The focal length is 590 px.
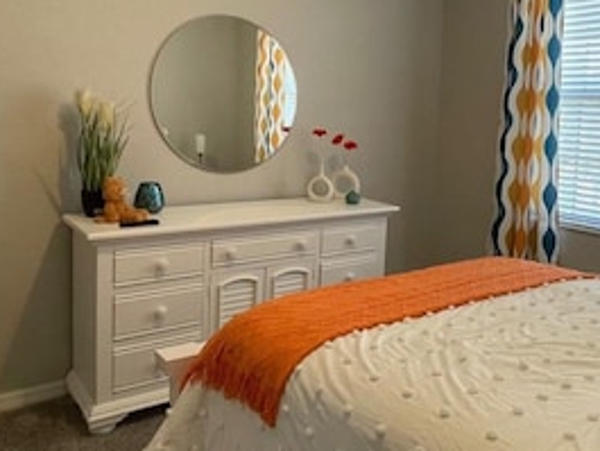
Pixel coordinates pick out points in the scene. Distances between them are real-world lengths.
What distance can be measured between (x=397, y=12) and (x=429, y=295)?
2322 mm

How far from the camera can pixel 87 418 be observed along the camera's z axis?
2.57 m

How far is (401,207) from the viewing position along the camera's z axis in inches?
152

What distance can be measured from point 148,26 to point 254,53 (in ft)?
1.87

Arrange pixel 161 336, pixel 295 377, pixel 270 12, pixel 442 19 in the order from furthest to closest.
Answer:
pixel 442 19
pixel 270 12
pixel 161 336
pixel 295 377

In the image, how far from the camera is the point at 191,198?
10.1 feet

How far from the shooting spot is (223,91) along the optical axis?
3064 millimetres

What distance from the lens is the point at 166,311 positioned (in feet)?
8.53

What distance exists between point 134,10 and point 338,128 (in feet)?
4.27

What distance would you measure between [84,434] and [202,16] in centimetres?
193

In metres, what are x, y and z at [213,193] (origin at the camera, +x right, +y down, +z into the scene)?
(-0.43, -0.18, 3.14)

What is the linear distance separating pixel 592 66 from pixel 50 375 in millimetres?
3071

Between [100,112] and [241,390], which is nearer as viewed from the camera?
[241,390]

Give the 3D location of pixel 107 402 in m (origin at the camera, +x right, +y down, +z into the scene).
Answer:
(-0.75, 0.69, 2.56)

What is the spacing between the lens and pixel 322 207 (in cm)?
314

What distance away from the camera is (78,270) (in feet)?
8.95

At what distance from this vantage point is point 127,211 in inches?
102

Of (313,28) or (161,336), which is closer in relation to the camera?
(161,336)

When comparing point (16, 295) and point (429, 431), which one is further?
point (16, 295)

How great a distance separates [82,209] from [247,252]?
2.46 ft

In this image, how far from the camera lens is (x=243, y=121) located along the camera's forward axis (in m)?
3.17

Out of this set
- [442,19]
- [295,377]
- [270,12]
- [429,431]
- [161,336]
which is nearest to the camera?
[429,431]

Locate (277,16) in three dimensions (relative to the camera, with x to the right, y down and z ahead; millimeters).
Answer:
(-113, -1140, 3157)
